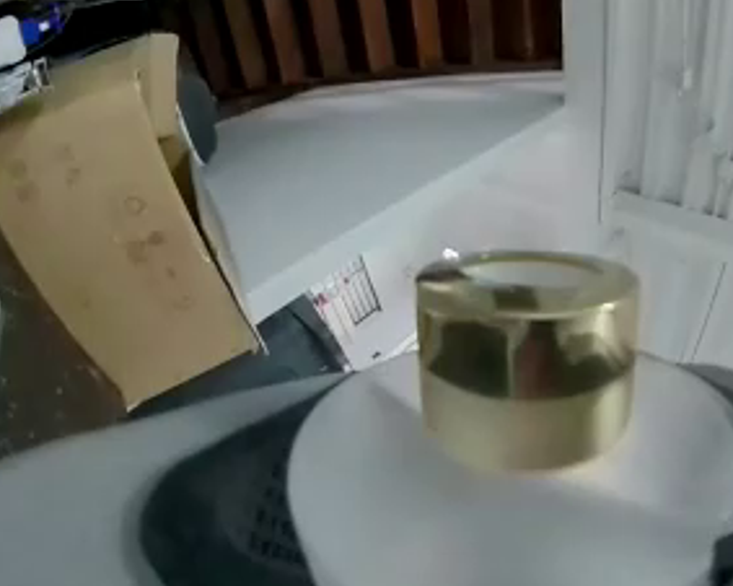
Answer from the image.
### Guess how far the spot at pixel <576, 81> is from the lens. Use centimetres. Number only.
142

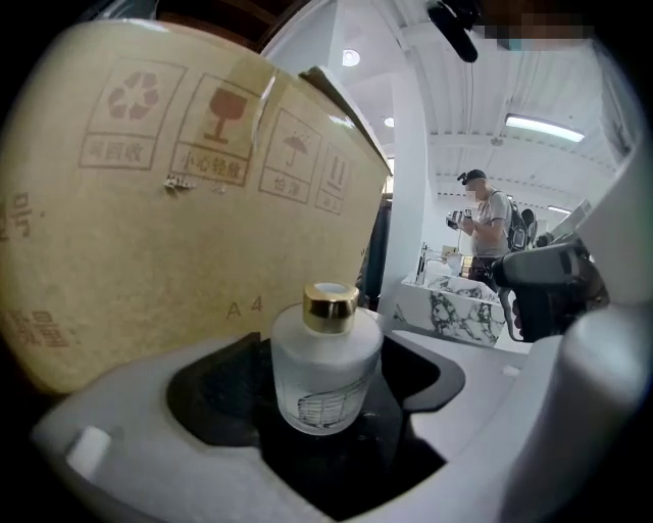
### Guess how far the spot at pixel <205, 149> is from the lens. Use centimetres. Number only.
7

